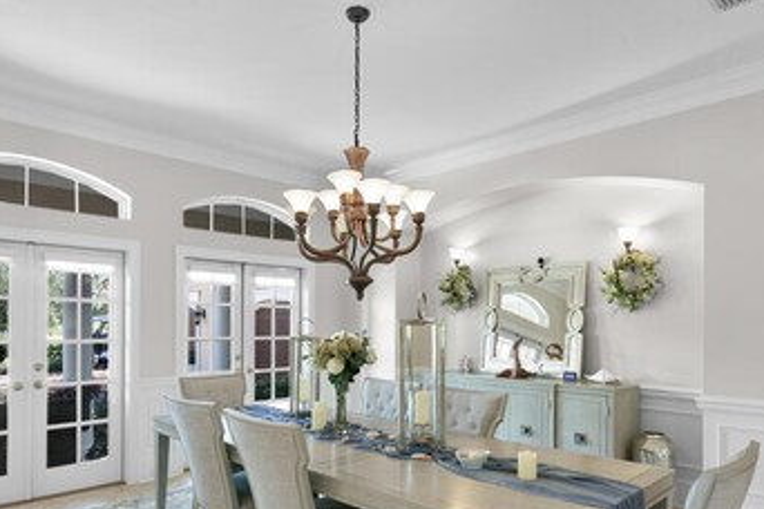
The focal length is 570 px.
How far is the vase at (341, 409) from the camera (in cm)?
323.6
